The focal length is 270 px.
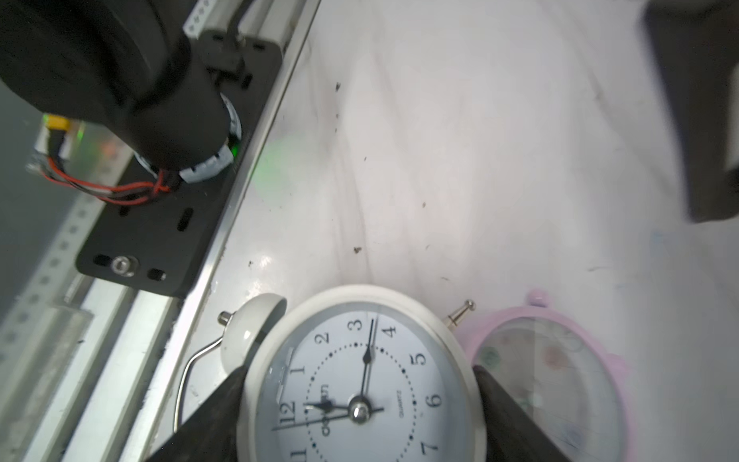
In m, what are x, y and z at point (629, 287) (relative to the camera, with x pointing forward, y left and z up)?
(0.186, -0.175, -0.035)

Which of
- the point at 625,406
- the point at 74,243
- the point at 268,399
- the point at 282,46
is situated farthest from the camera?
the point at 282,46

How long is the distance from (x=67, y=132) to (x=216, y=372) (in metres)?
0.16

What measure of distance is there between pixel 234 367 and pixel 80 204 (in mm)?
173

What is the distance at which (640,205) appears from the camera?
0.21 meters

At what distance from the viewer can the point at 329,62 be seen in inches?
8.97

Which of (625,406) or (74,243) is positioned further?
(74,243)

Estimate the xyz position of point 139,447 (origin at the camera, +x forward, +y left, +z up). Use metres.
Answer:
(0.136, 0.119, -0.105)

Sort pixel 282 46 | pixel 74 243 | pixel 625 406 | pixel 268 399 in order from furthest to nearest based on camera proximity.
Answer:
pixel 282 46 > pixel 74 243 > pixel 625 406 > pixel 268 399

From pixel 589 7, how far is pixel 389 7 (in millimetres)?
207

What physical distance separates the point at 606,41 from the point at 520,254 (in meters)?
0.24

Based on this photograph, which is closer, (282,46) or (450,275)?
(450,275)

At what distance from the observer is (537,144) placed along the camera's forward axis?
0.715ft

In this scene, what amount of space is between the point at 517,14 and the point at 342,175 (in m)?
0.24

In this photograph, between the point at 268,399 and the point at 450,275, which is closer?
the point at 268,399

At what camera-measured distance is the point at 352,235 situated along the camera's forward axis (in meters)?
0.18

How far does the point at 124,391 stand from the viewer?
143 mm

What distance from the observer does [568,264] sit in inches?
7.38

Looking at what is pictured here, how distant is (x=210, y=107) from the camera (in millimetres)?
147

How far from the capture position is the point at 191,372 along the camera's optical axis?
0.15m

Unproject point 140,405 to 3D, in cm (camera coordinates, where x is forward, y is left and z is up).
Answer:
(14.4, 12.6, -9.0)

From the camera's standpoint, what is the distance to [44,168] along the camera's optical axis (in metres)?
0.16

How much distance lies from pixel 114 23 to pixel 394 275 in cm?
16.0
